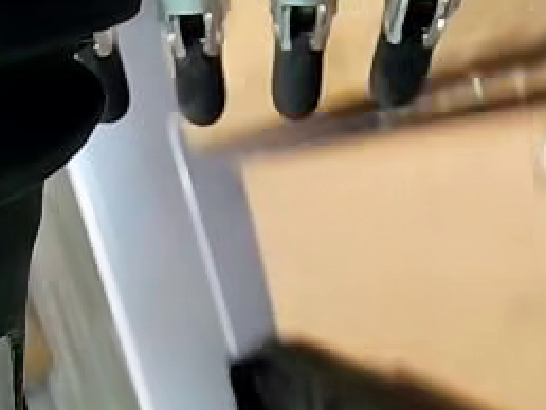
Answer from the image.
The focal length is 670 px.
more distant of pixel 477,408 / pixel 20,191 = pixel 477,408
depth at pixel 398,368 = 40.8 centimetres
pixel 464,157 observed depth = 33.1 centimetres
